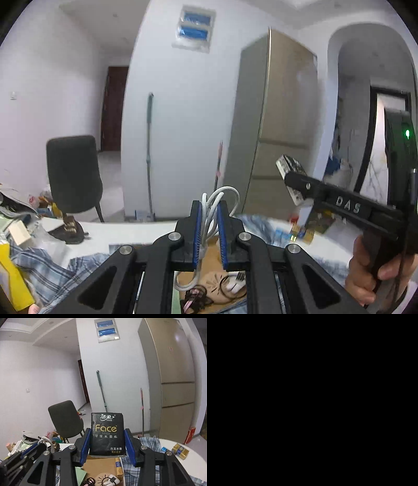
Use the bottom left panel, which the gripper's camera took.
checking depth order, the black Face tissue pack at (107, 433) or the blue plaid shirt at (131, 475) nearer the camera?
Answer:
The black Face tissue pack is nearer the lens.
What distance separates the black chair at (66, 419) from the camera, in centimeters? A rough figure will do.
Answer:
The camera is 107 centimeters from the black chair at (66, 419).
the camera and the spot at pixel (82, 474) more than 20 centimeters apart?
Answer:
yes
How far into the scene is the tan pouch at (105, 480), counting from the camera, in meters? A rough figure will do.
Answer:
Around 0.22 meters.
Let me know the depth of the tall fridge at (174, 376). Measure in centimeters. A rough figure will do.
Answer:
65 centimeters or so.
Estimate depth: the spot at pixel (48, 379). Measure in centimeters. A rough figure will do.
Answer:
About 205 centimeters.
